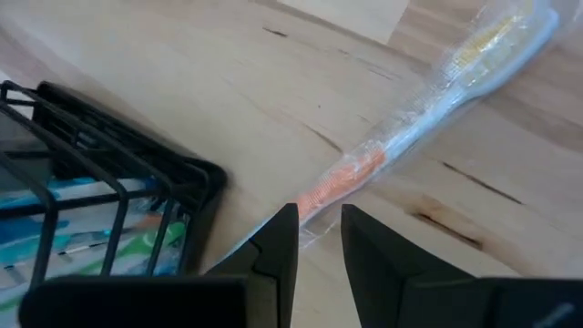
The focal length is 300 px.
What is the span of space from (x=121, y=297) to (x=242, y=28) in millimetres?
140

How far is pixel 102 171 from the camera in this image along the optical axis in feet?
0.346

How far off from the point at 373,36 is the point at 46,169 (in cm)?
13.5

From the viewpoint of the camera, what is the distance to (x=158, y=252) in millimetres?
135

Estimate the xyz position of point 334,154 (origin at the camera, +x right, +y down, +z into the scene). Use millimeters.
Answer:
(19, -5, 130)

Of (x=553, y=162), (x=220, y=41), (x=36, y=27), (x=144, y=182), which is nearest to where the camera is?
(x=553, y=162)

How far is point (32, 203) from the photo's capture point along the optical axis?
0.085m

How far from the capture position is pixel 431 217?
0.375 ft

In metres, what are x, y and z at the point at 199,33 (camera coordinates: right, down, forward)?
(-0.049, -0.071, 0.159)

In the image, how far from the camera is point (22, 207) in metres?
0.083

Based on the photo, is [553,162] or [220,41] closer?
[553,162]

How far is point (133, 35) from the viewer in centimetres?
18.2

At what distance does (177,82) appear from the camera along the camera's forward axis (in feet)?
0.551

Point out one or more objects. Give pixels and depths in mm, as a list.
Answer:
- wrapped toothbrush [428, 115]: 113 mm

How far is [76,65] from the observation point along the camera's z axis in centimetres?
20.8

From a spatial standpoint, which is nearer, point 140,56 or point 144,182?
point 144,182

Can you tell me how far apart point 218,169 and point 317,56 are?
0.240 ft

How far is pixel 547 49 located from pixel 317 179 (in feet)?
0.306
